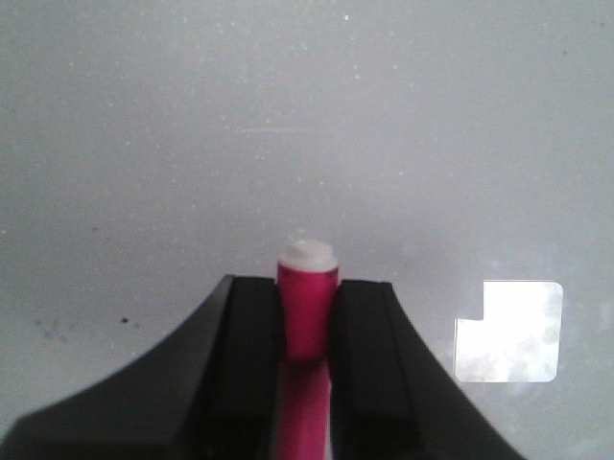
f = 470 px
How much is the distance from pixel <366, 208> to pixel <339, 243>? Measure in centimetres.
1.3 centimetres

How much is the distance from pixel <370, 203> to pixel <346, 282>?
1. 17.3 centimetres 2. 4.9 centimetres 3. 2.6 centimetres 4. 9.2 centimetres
3

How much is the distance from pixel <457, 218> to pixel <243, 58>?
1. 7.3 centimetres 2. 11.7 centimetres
1

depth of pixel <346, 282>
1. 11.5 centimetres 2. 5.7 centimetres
1

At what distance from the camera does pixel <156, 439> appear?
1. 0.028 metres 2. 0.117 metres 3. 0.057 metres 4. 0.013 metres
3

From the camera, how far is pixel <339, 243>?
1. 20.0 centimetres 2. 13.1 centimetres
2

